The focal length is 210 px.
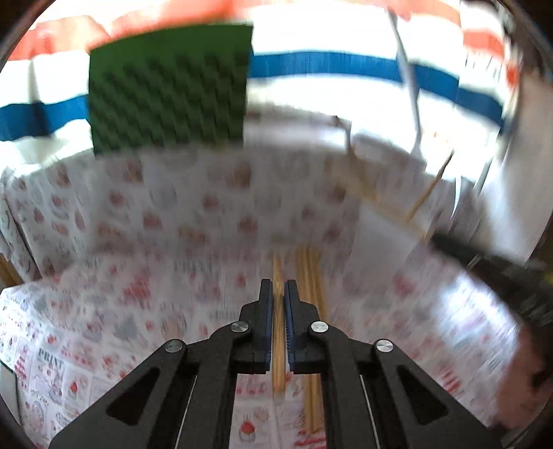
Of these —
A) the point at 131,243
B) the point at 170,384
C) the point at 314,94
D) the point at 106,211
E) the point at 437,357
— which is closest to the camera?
the point at 170,384

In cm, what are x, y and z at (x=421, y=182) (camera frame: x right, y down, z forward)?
(24.4, -8.1, 28.8)

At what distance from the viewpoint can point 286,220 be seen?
0.966ft

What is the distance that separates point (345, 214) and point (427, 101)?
0.235 m

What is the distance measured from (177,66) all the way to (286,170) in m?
0.171

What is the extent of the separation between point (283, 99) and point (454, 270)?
0.427 meters

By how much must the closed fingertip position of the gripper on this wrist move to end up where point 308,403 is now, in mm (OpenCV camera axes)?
(29, 114, 6)

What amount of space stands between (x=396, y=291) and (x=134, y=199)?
1.218 ft

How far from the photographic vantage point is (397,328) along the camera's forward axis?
0.204 meters

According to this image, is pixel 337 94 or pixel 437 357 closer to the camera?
pixel 437 357

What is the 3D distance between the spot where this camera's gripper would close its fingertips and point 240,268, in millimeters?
140

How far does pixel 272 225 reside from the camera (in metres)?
0.296

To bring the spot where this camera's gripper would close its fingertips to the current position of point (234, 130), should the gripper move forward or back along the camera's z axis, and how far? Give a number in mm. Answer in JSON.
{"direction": "forward", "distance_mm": 57}

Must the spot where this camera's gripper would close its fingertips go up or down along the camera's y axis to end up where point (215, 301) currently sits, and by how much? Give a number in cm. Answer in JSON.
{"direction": "down", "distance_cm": 4.3}

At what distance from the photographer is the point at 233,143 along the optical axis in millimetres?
196

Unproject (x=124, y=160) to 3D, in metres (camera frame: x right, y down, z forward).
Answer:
(-0.176, -0.083, 0.193)

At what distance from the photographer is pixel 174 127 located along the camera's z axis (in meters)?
0.171

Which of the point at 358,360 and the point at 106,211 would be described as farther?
the point at 106,211

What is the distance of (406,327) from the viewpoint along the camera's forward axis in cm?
20.4

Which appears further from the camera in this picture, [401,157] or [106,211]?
[401,157]

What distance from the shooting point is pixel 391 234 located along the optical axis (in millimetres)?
206

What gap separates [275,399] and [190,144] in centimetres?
24.9

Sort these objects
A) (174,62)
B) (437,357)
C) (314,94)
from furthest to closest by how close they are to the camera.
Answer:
(314,94) > (437,357) > (174,62)

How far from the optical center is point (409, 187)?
11.49 inches

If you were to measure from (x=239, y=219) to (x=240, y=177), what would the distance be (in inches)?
2.39

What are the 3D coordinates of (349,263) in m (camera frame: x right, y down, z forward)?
(0.104, 0.046, 0.283)

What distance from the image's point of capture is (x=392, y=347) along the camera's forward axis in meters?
0.062
